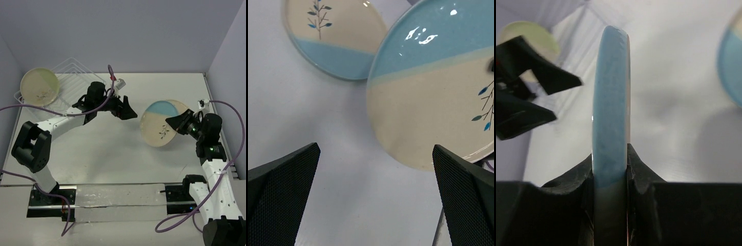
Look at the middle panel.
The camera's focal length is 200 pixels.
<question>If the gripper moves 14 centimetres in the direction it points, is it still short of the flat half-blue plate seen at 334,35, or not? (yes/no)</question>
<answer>Yes.</answer>
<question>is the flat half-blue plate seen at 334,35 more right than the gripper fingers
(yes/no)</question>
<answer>No.</answer>
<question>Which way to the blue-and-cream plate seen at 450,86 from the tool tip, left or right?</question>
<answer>right</answer>
